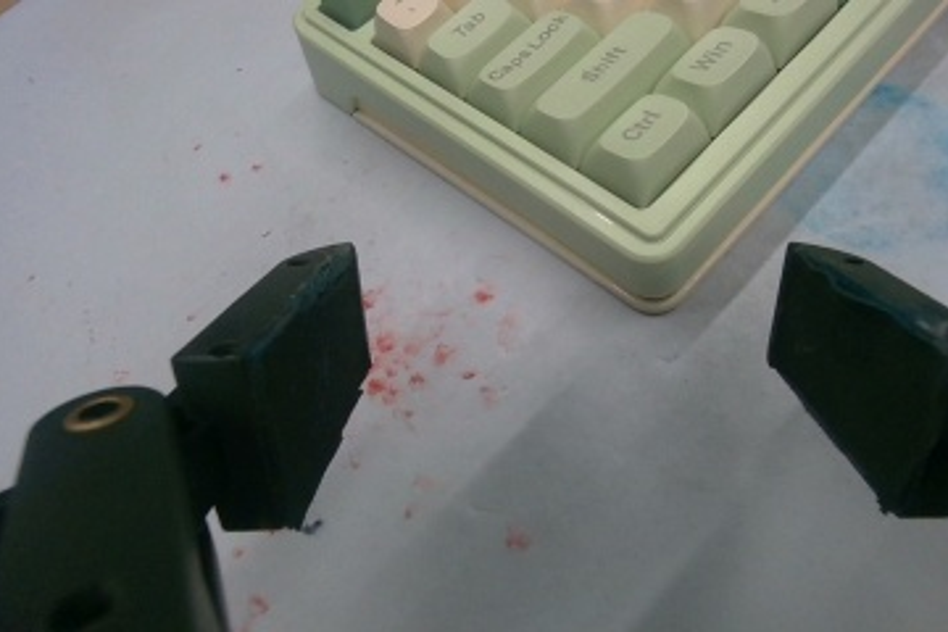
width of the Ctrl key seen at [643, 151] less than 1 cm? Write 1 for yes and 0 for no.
0

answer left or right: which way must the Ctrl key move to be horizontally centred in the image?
left

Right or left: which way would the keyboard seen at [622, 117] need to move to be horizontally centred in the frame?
left

